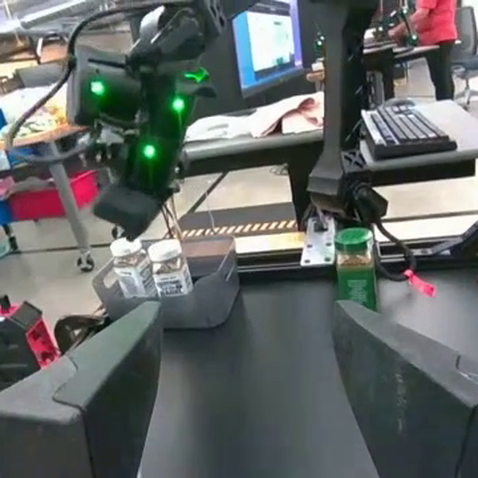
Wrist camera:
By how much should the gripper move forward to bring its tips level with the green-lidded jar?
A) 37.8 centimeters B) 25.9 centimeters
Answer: A) 37.8 centimeters
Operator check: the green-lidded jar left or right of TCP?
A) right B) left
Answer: A) right
